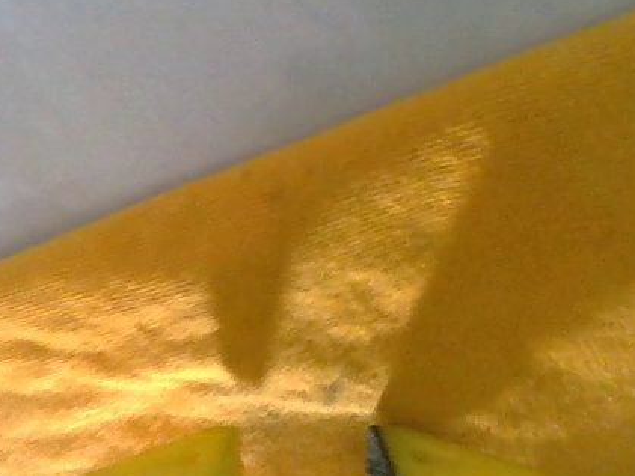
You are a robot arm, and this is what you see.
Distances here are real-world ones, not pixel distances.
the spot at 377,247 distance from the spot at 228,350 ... 30 millimetres.
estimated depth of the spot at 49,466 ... 113 millimetres.
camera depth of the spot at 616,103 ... 67 millimetres.
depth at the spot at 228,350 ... 92 millimetres.
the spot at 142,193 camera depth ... 85 millimetres.
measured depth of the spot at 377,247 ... 80 millimetres.
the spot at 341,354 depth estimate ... 89 millimetres.
